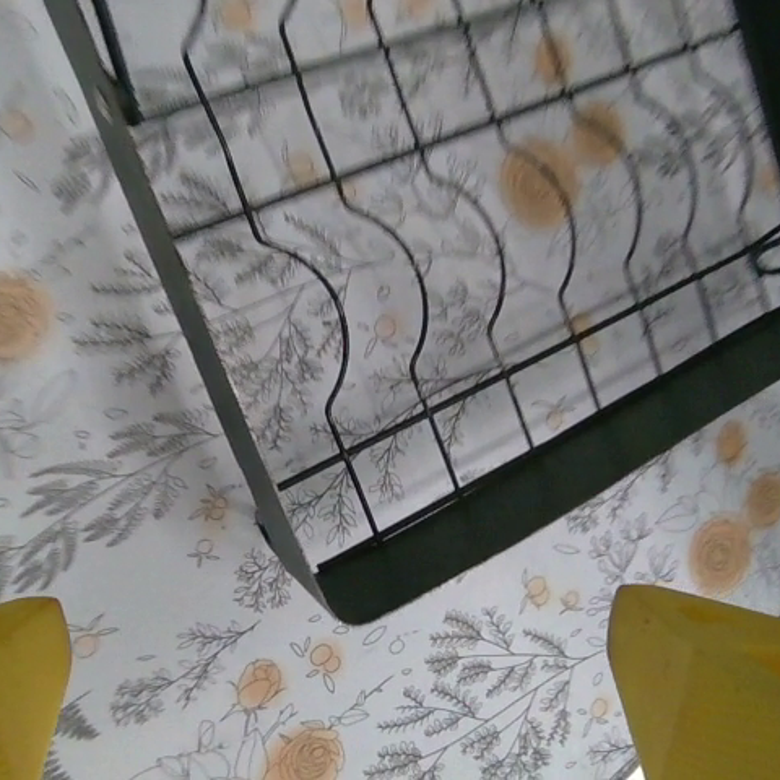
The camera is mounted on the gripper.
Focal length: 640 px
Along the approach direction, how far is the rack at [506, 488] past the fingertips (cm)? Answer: Roughly 13.3 centimetres.
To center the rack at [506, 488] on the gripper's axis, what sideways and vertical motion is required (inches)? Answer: 2.7 inches to the right; 2.7 inches down.
